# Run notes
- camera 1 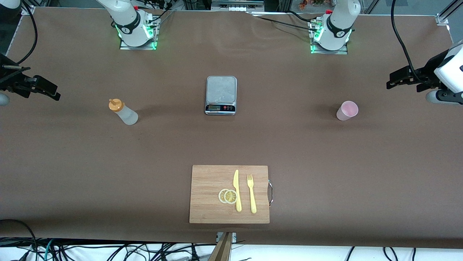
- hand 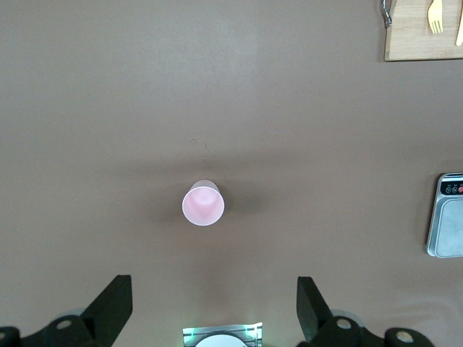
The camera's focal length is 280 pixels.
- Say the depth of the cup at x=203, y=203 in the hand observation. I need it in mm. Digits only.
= 547
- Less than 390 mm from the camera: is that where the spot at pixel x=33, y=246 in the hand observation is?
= no
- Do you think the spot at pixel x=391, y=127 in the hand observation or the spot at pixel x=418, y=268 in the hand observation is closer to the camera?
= spot at pixel x=391, y=127 in the hand observation
